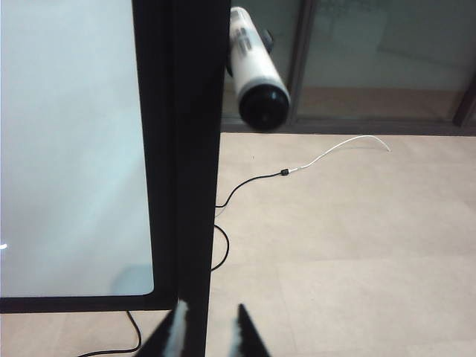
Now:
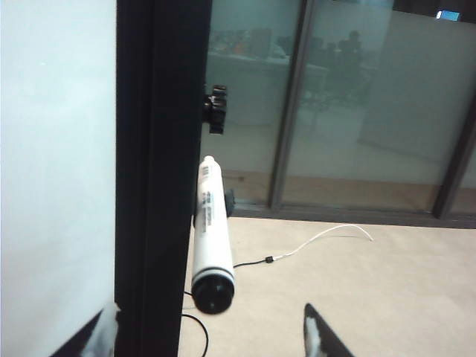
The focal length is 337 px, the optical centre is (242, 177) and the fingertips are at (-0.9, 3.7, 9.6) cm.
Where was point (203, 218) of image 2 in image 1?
[240, 48]
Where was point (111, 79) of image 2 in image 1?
out of view
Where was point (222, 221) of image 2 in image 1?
[262, 50]
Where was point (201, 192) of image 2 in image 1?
[234, 29]
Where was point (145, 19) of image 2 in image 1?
out of view
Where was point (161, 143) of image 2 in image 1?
out of view
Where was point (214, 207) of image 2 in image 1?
[251, 38]
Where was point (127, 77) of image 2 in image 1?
out of view
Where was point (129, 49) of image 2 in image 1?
out of view
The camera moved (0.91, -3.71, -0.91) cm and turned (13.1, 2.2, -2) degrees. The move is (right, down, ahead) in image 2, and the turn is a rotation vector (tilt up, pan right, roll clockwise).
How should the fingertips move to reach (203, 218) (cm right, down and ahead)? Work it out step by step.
In image 1: (240, 48)
Lens distortion: small
With the camera's turn undone = (240, 48) rotated by (-13.1, -2.2, 2) degrees = (230, 130)
Parallax in y = 130 - 218 = -88 px
Pixels from centre = 130 - 177 = -47 px
Depth = (focal length * move down - pixels from centre * move ahead) / parallax = (337 * (-3.71) - (-47) * (-0.91)) / (-88) = (-1250.27 - 42.77) / (-88) = -1293.04 / (-88) = 14.7 cm
Right of the camera = (x - centre x) * depth / focal length = (203 - 242) * 14.7 / 337 = -1.7 cm
Down from the camera = (y - centre y) * depth / focal length = (218 - 177) * 14.7 / 337 = 1.8 cm
From the fingertips = (right, down, depth) - fingertips = (-1.7, 1.8, 14.7) - (-0.9, 3.7, 9.6) = (-0.8, -1.9, 5.1) cm
Between the fingers? no
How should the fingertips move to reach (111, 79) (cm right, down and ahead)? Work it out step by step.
In image 1: out of view, so can't triangulate
Estimated depth ≈ 13.7 cm
Right of the camera = (x - centre x) * depth / focal length = (111 - 242) * 13.7 / 337 = -5.3 cm
Down from the camera = (y - centre y) * depth / focal length = (79 - 177) * 13.7 / 337 = -4.0 cm
From the fingertips = (right, down, depth) - fingertips = (-5.3, -4.0, 13.7) - (-0.9, 3.7, 9.6) = (-4.4, -7.7, 4.1) cm
Between the fingers? no
